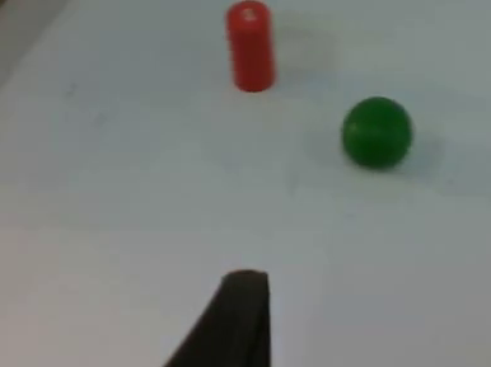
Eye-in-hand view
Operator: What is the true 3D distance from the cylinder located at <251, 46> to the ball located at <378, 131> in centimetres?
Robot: 9.9 centimeters.
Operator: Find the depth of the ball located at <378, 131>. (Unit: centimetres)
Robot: 45.7 centimeters.
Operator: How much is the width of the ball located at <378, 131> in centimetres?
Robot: 4.3 centimeters.
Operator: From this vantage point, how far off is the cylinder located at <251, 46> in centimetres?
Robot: 49.0 centimeters.
